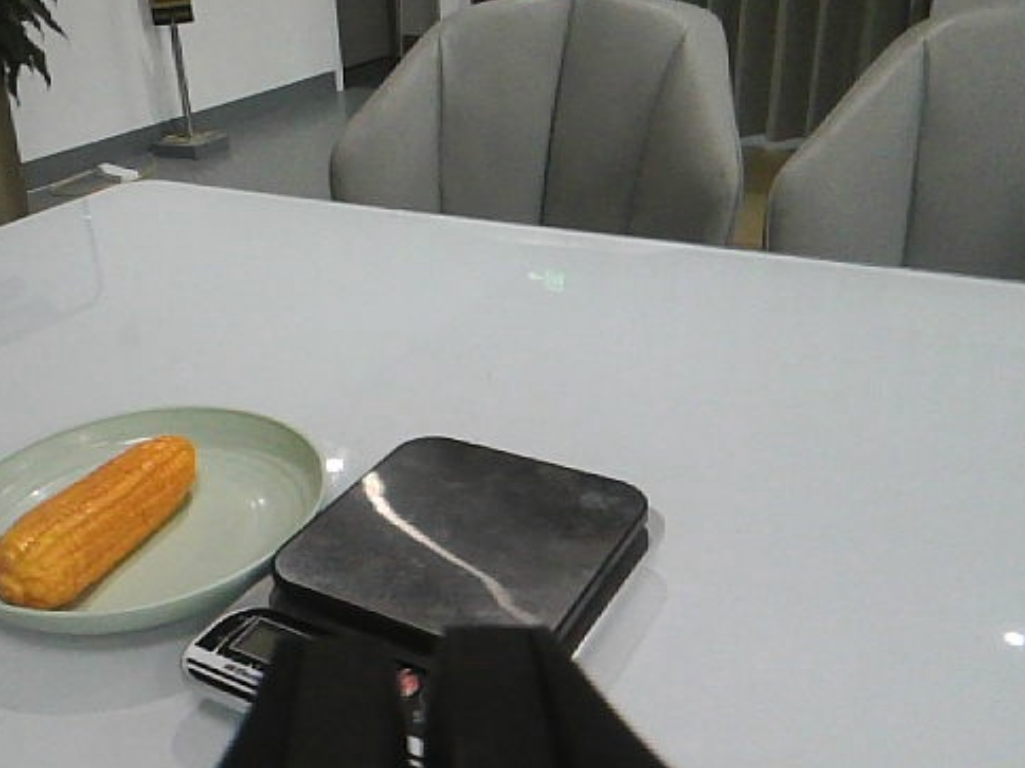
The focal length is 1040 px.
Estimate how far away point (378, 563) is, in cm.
45.8
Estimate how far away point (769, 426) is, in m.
0.620
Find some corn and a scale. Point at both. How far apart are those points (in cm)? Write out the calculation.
Corn: at (73, 538), depth ≈ 49.3 cm
Scale: at (460, 532), depth ≈ 47.6 cm
Difference in the image plane ≈ 18.2 cm
Depth difference = 49.3 − 47.6 = 1.7 cm
Straight-line distance = √(difference in the image plane² + depth difference²) = √(18.2² + 1.7²) = 18.3 cm
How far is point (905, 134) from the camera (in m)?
1.033
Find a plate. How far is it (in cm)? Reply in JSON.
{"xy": [261, 474], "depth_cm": 58.8}
